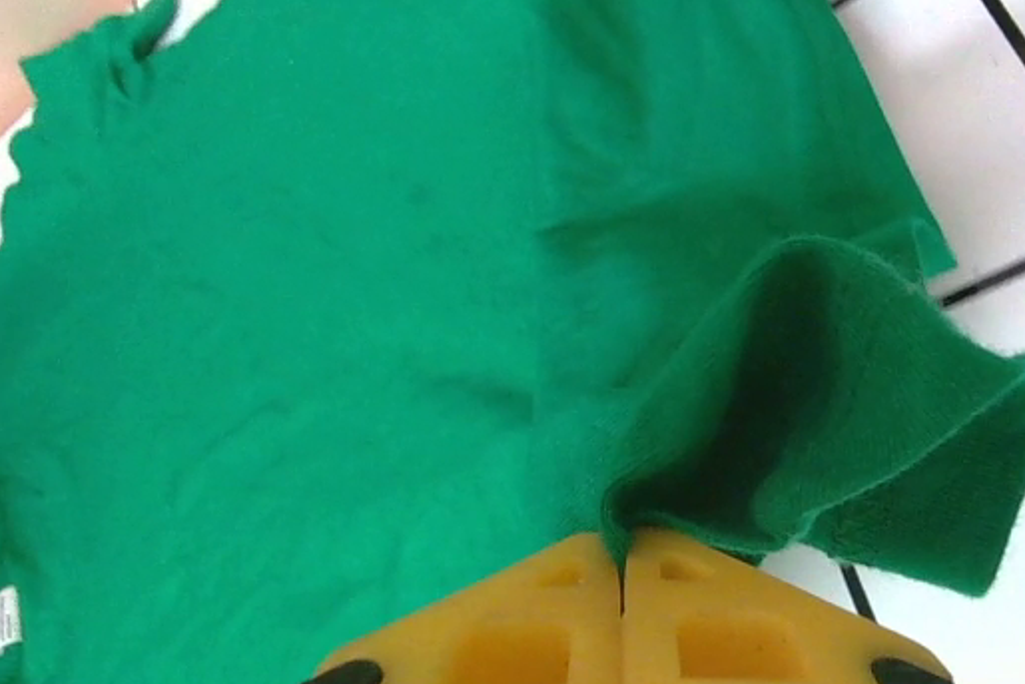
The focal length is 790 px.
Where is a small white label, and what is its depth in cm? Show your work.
Pixel: (2, 607)
Edge pixels: (1, 591), (7, 647)
Size in pixels = √((7 - 1)² + (647 - 591)²) = 56 px
True size ≈ 3.0 cm
Distance from the camera = focal length × true size / size in pixels = 790 × 3.0 / 56 = 42.3 cm
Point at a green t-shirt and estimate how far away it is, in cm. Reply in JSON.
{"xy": [509, 234], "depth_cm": 29.0}
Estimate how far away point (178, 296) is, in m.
0.399
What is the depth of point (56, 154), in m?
0.502
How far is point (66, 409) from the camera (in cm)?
43.3
